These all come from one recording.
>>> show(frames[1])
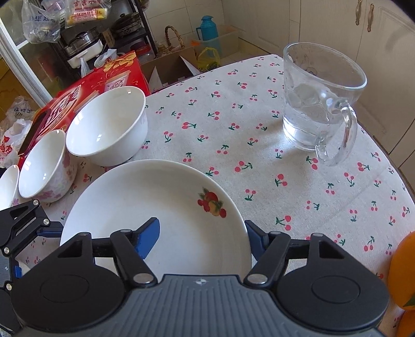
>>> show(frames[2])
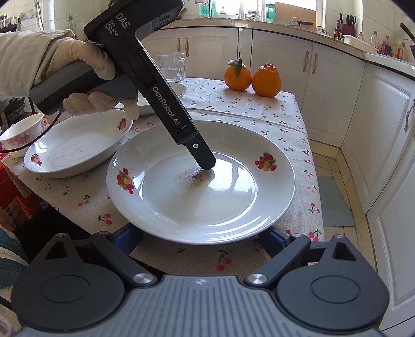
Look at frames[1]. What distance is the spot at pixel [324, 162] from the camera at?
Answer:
about 159 mm
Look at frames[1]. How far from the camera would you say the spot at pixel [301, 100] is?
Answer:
about 141 mm
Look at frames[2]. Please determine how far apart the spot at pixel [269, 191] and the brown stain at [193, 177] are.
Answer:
about 77 mm
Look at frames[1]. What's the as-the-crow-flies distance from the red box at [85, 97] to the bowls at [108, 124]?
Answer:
about 262 mm
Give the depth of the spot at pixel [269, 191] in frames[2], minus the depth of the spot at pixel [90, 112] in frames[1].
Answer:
-55 mm
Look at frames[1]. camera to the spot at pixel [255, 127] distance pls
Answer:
about 214 mm
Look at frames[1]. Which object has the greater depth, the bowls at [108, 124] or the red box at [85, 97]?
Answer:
the red box
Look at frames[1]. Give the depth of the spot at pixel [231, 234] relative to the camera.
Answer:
about 125 mm
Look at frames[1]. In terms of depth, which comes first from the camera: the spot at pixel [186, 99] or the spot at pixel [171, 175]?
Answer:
the spot at pixel [171, 175]
